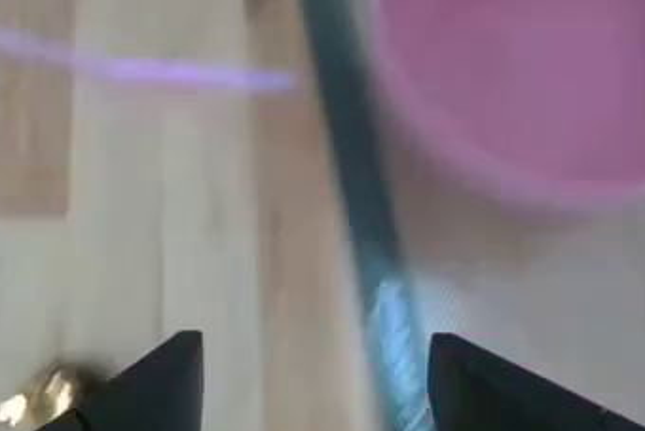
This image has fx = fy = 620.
> Should the pink bowl at (564,29) go left or right, in this view, to end up in line with the gripper?
1: left
2: right
1
> Would a 20 in forward shift leave the gripper's fingertips beyond the pink bowl at (564,29)?
1: No
2: Yes
2
